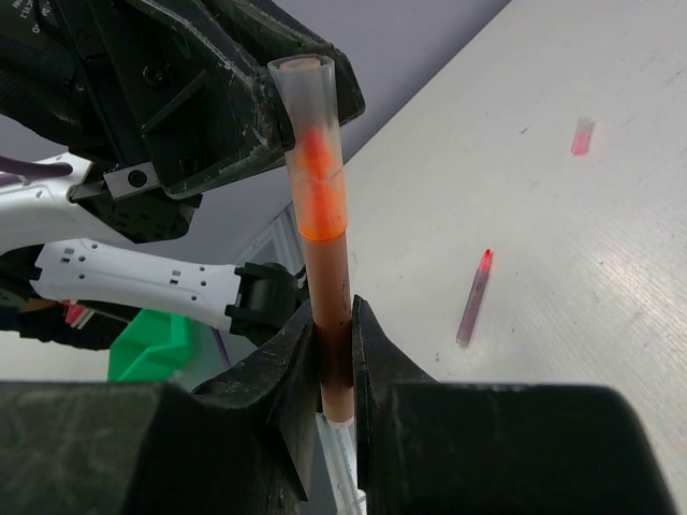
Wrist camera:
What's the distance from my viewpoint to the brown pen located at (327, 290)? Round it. 0.11 m, roughly.
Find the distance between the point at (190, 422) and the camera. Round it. Close to 0.04 m.
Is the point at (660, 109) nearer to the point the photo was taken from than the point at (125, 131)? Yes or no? No
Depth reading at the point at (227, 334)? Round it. Estimated at 0.73 m.
